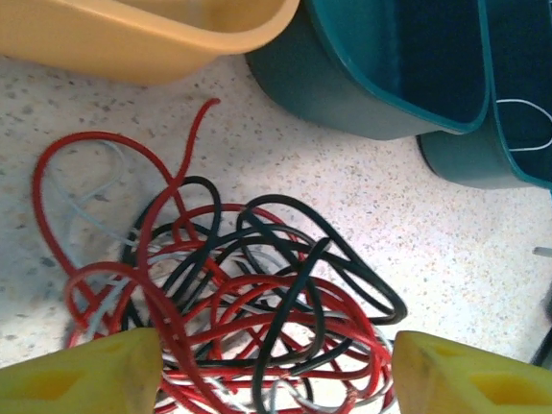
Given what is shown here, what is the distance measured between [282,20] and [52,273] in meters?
0.127

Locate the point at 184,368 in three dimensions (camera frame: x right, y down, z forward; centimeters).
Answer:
(-2.6, 4.7, 10.7)

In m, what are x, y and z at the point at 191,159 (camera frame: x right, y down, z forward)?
(-0.041, -0.023, 0.180)

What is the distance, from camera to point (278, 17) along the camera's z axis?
0.136m

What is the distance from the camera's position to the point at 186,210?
17.5 cm

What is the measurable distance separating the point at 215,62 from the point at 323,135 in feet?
0.268

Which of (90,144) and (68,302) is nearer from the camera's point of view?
(68,302)

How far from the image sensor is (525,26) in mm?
377

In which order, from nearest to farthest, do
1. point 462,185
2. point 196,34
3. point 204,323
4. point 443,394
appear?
point 443,394, point 196,34, point 204,323, point 462,185

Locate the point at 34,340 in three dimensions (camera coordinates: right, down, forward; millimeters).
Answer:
(-87, 48, 131)

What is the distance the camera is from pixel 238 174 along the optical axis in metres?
0.196

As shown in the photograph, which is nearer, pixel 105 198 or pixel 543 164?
pixel 105 198

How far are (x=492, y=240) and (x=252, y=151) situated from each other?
295mm

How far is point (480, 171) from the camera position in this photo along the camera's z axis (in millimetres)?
284

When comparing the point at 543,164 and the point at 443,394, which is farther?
the point at 543,164

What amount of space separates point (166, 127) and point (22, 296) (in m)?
0.091

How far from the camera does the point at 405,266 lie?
0.277 m

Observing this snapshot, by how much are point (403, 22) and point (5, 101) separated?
0.275m

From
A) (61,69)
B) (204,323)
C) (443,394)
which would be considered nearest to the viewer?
(443,394)

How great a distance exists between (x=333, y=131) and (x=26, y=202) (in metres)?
0.178

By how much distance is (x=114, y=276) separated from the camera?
14.9cm

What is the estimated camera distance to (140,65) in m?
0.139

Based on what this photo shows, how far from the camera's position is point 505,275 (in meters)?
0.383
